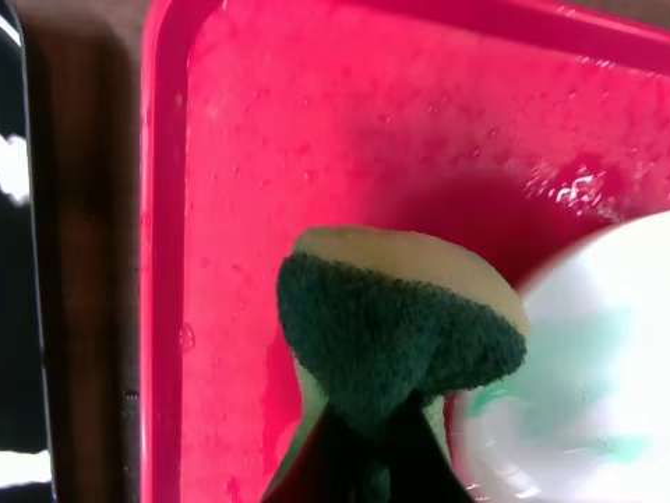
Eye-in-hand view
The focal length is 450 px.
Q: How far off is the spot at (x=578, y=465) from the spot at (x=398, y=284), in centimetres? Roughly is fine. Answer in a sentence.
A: From the spot at (x=398, y=284) to the spot at (x=578, y=465) it is 22 cm.
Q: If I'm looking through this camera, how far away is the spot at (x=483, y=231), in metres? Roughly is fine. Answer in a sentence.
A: The distance from the camera to the spot at (x=483, y=231) is 0.21 m.
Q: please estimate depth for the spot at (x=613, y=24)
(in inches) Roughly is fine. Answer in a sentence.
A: The distance between the lens and the spot at (x=613, y=24) is 8 in.
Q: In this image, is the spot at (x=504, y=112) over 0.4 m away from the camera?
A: No
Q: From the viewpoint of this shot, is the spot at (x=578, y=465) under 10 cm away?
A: No
